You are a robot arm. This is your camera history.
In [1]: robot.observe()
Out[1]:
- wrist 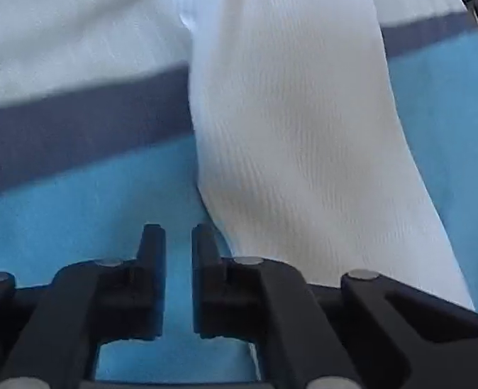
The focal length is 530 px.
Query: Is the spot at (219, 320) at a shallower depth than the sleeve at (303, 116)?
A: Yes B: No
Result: A
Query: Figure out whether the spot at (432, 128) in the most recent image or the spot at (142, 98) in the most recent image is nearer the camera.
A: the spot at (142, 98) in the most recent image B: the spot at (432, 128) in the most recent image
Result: A
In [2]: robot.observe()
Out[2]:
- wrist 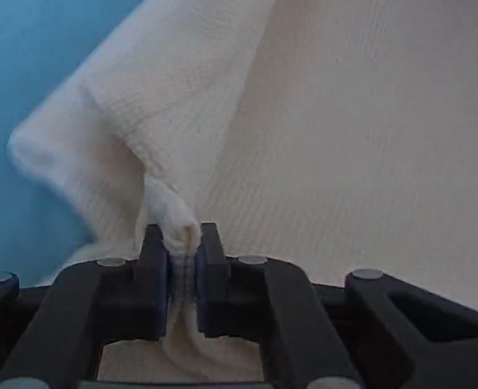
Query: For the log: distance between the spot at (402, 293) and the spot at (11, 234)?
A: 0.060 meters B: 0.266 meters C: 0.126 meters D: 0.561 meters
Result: C
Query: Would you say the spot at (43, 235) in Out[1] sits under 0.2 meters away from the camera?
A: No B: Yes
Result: B
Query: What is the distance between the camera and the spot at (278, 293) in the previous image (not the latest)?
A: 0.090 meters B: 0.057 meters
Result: A
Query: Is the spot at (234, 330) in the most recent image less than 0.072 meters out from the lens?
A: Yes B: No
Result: B
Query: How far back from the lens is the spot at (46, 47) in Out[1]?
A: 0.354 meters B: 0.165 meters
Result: B
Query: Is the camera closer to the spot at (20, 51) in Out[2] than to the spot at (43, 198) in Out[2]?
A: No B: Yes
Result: A
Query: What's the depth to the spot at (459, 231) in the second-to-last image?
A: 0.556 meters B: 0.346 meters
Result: B
